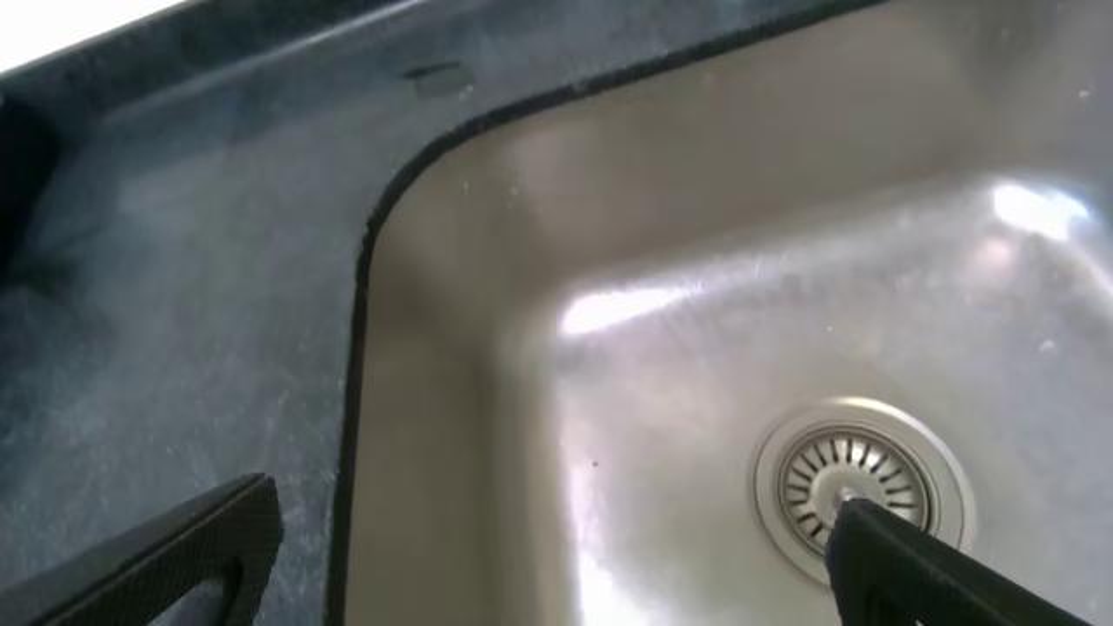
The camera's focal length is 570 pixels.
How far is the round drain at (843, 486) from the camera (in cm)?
34.1
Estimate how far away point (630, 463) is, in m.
0.391
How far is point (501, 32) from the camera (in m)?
0.349
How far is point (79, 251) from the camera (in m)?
0.350
